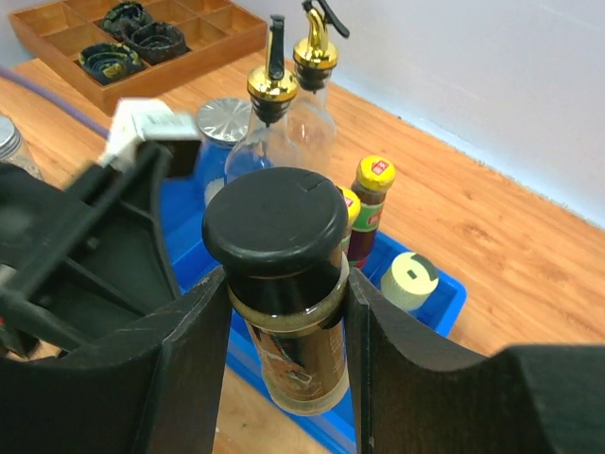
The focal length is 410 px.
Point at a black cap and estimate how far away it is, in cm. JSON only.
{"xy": [284, 270], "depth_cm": 10.1}
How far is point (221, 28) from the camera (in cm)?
78.4
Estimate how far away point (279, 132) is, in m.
0.307
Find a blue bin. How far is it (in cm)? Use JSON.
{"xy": [439, 304], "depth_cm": 43.1}
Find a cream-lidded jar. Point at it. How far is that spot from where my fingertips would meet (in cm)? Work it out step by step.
Where the fingertips would meet: at (287, 278), depth ≈ 14.9 cm
Cream-lidded jar: at (408, 281), depth ≈ 37.9 cm
Ahead = object depth - fingertip depth = 37.9 - 14.9 = 23.0 cm
Right of the fingertips ≈ 10.4 cm
Down from the fingertips ≈ 3.3 cm
Total distance = √(ahead² + right² + down²) = √(23.0² + 10.4² + 3.3²) = 25.5 cm
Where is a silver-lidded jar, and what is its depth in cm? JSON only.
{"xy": [223, 122], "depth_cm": 40.7}
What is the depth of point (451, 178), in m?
0.650
